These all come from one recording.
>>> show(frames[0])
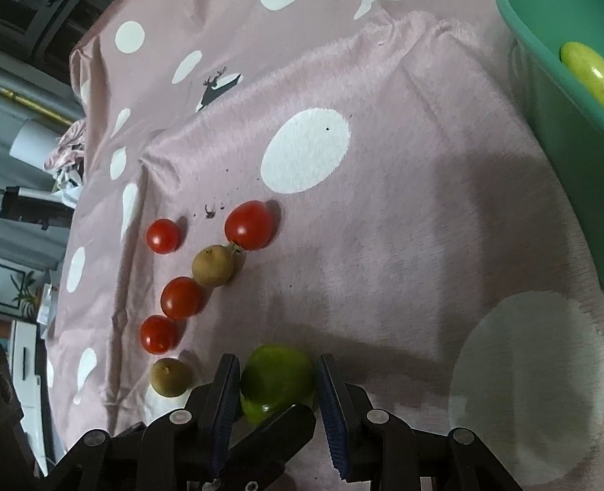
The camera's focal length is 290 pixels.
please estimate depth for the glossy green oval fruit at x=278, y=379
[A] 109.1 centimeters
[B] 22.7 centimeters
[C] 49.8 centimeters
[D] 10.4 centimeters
[D]

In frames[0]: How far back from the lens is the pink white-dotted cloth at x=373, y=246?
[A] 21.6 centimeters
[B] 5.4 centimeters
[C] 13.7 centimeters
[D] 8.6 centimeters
[C]

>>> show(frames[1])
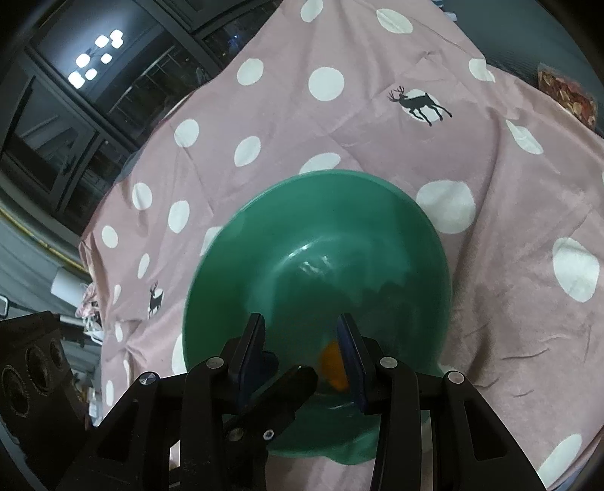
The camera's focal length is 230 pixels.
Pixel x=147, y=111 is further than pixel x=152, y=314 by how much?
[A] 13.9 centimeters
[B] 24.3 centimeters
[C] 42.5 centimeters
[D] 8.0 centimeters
[C]

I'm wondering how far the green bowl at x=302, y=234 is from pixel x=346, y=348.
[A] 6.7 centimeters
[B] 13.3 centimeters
[B]

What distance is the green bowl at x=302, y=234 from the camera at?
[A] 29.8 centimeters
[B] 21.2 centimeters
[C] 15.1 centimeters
[B]

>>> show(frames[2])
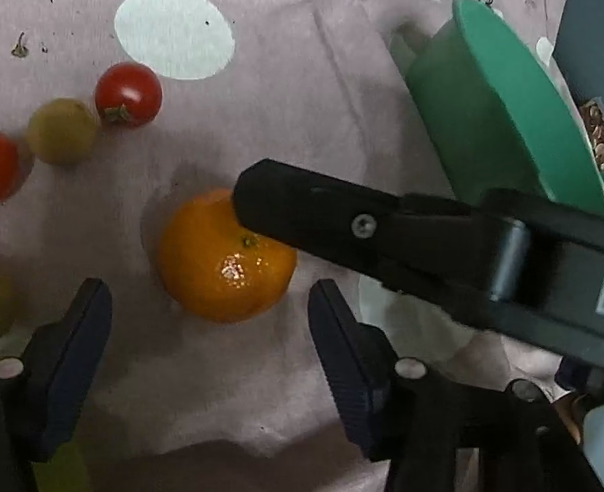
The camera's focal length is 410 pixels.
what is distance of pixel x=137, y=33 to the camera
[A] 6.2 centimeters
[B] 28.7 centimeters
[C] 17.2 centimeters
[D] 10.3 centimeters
[C]

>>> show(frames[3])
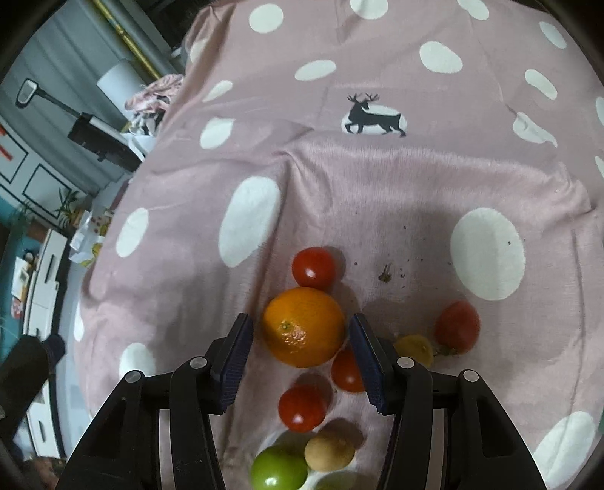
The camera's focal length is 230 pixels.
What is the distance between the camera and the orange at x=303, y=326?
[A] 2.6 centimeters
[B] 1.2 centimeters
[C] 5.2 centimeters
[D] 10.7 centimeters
[D]

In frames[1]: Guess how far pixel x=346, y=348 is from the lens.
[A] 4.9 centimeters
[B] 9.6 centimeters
[B]

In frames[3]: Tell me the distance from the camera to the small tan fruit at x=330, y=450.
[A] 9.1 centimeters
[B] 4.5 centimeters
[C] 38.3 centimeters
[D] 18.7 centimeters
[A]

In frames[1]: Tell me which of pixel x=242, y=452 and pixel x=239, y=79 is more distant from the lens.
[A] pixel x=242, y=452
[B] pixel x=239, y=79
[B]

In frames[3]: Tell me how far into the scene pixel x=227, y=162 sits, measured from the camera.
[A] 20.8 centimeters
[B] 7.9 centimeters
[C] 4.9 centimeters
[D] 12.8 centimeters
[A]

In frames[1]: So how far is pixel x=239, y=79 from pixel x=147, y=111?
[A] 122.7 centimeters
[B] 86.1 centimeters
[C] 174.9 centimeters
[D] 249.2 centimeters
[B]

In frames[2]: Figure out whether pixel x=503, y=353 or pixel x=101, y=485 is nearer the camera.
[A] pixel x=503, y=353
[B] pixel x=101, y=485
[B]

